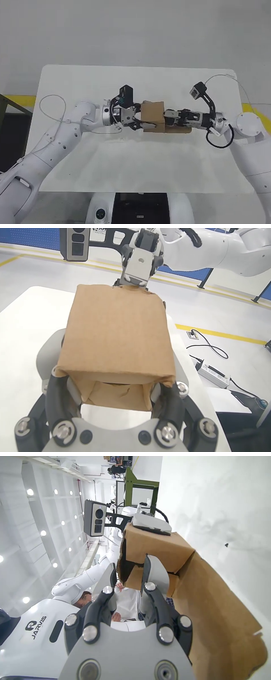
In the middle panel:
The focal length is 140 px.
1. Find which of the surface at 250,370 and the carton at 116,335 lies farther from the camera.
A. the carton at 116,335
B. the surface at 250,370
B. the surface at 250,370
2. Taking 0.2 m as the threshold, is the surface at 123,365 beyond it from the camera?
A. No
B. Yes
A. No
